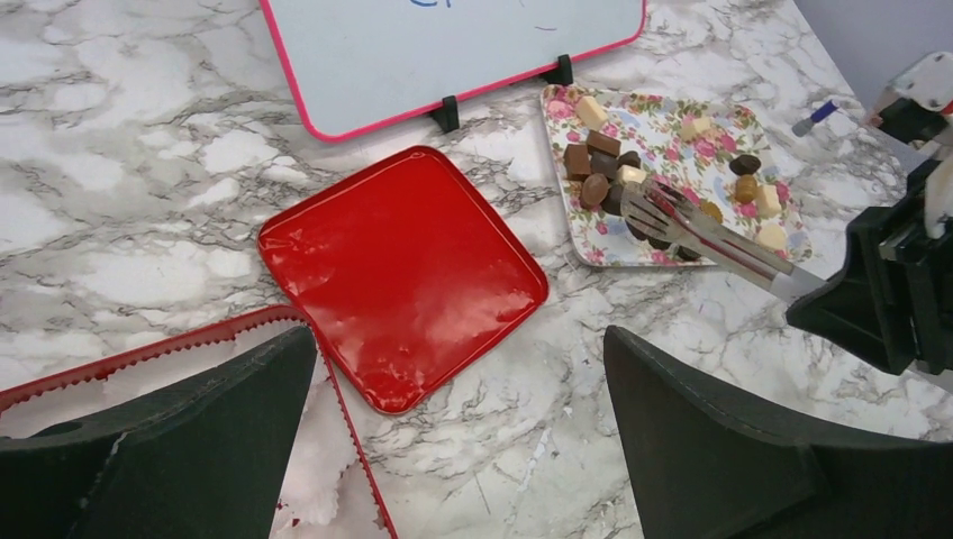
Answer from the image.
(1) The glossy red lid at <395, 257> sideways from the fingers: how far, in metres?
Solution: Left 0.062 metres
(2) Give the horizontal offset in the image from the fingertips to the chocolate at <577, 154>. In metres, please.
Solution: Right 0.106 metres
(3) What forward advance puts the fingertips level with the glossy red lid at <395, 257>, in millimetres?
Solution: 190 millimetres
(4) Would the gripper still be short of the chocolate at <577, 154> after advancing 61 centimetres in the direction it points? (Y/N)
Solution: N
